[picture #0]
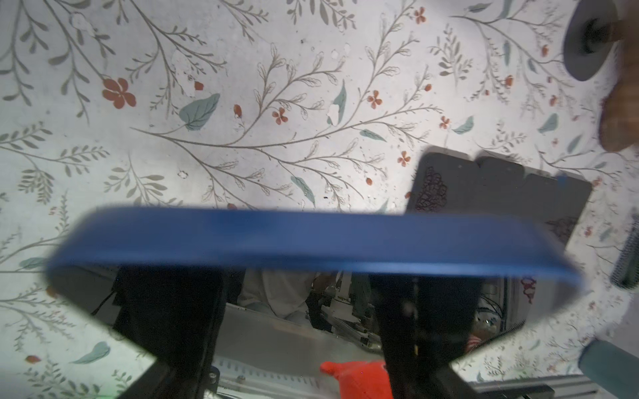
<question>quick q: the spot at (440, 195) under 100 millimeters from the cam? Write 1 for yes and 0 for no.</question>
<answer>0</answer>
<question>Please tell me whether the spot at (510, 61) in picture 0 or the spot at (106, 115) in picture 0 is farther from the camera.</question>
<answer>Of the spot at (510, 61) in picture 0 and the spot at (106, 115) in picture 0, the one with the larger depth is the spot at (510, 61) in picture 0.</answer>
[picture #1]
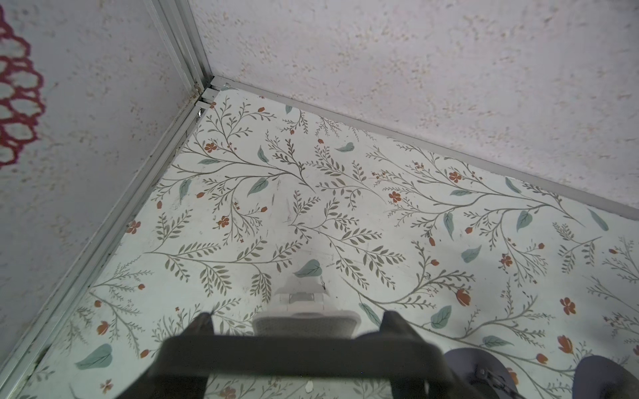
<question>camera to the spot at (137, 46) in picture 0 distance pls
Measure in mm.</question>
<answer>The estimated depth of the spot at (137, 46) in picture 0 from the camera is 144 millimeters.</answer>
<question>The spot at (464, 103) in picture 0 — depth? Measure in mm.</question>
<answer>The spot at (464, 103) in picture 0 sits 219 millimeters from the camera.</answer>
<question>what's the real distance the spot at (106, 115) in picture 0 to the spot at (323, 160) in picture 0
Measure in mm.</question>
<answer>A string stretched from the spot at (106, 115) in picture 0 to the spot at (323, 160) in picture 0 would measure 156 millimeters.</answer>
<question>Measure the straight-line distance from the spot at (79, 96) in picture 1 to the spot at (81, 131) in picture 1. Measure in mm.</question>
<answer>A string stretched from the spot at (79, 96) in picture 1 to the spot at (81, 131) in picture 1 would measure 37 millimeters.</answer>
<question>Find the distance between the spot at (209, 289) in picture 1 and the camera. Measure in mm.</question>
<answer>Measured from the camera, the spot at (209, 289) in picture 1 is 242 millimeters away.</answer>
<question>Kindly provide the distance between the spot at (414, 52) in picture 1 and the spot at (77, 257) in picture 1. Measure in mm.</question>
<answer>The 3D distance between the spot at (414, 52) in picture 1 and the spot at (77, 257) in picture 1 comes to 470 millimeters.</answer>
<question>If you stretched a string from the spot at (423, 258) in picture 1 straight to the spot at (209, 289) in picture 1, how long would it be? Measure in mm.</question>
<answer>The distance separating the spot at (423, 258) in picture 1 and the spot at (209, 289) in picture 1 is roughly 240 millimeters.</answer>
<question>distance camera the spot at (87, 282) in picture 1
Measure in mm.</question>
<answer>Relative to the camera, the spot at (87, 282) in picture 1 sits at a depth of 262 millimeters.</answer>
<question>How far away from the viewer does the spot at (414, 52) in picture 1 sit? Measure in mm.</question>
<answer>The distance between the lens and the spot at (414, 52) in picture 1 is 246 millimeters.</answer>
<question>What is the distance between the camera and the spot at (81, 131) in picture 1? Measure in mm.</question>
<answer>The scene depth at the spot at (81, 131) in picture 1 is 259 millimeters.</answer>
